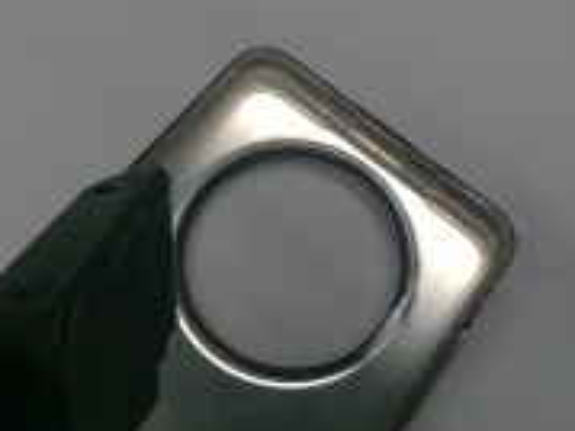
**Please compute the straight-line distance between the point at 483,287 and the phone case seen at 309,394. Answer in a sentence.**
I get 4.8 cm.

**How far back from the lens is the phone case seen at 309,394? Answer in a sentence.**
The phone case seen at 309,394 sits about 15.5 cm away.

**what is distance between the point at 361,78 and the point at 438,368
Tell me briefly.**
7.6 cm or so.

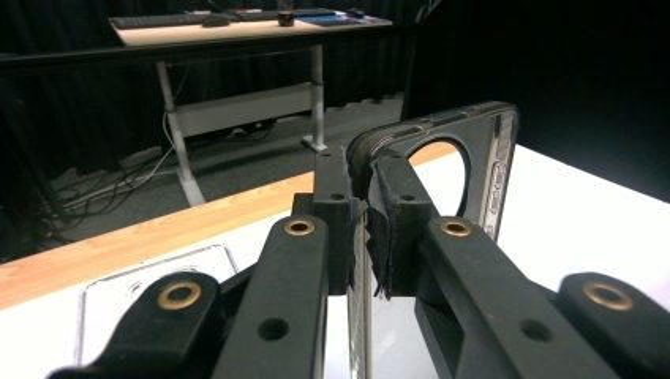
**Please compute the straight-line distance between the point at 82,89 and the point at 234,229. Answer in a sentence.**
I get 171.3 cm.

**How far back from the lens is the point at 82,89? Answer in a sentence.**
The point at 82,89 sits about 161.9 cm away.

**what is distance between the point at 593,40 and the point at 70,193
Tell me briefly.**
217.2 cm or so.

